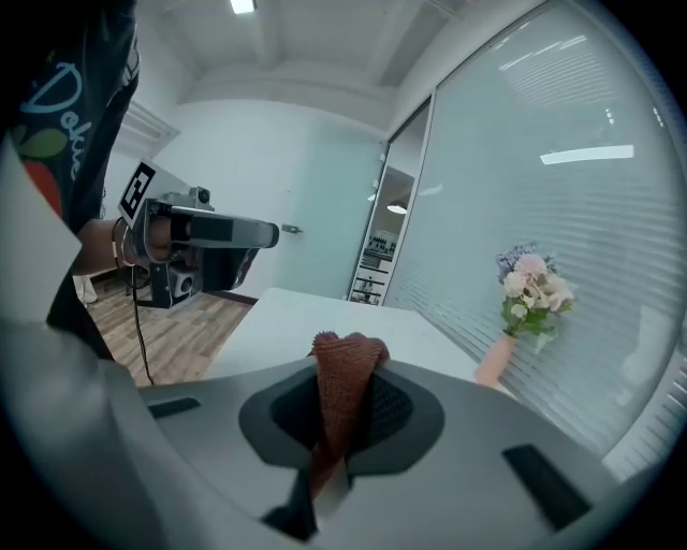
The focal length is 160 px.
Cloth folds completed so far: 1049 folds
> At what distance from the camera does pixel <224, 202> appear? Tell me briefly.
Somewhere near 1470mm.
> Between the rust-brown terry cloth @ <341, 409> and pixel <326, 271>, which is nearer the lens? Tell me briefly.
Going with the rust-brown terry cloth @ <341, 409>.
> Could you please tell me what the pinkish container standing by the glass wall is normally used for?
It is a vase, which is normally used for holding flowers.
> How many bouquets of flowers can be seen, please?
One bouquet
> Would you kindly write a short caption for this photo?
A gripper holds a brown cloth above a white table while a person nearby holds another gripper device.
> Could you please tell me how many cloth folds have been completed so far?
So far, 1049 folds have been completed.
> What depth would a depth sensor at the camera report for pixel <483, 251>? Tell me briefly.
Around 424mm.
